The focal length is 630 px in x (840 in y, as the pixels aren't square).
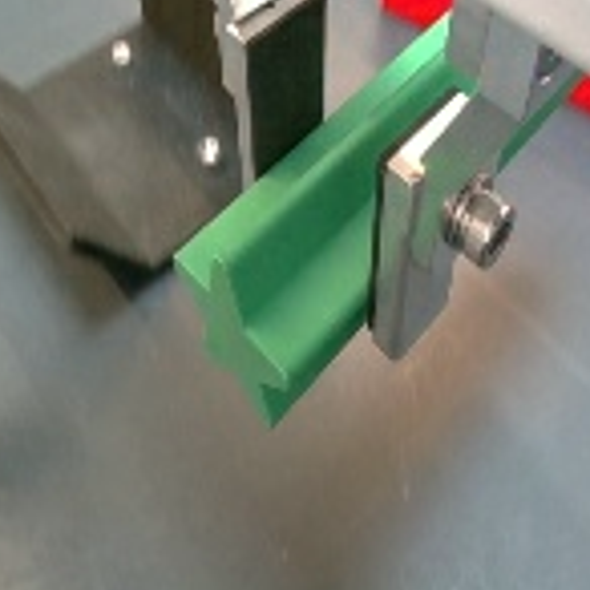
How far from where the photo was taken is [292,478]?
0.21 meters

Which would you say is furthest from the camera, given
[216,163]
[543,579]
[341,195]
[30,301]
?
[216,163]

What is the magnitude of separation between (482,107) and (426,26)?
245mm

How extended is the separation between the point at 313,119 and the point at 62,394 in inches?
5.27

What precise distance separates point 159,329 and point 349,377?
0.248 ft

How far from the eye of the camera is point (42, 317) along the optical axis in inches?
9.96

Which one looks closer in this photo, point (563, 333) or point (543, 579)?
point (543, 579)

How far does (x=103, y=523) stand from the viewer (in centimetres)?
20.7

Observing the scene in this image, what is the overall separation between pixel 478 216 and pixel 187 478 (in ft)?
0.44

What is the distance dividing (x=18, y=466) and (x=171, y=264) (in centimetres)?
8.4

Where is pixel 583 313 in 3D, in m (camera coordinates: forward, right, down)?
(0.245, 0.114, 0.005)

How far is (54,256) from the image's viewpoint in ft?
0.89

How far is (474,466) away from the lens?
212 millimetres

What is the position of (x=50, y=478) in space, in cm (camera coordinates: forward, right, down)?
(21.6, -8.4, 4.8)

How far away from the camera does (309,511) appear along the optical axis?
20.6cm

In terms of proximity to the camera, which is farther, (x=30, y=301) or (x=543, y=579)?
(x=30, y=301)

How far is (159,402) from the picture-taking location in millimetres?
230

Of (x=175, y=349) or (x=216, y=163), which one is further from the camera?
(x=216, y=163)

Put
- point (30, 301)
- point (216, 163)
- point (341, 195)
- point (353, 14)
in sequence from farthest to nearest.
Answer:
point (353, 14)
point (216, 163)
point (30, 301)
point (341, 195)

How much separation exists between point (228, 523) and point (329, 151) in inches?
4.14

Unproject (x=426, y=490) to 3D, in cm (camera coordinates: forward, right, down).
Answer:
(20.8, 4.4, 5.0)

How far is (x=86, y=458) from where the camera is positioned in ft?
0.72

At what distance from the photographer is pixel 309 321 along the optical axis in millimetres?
135
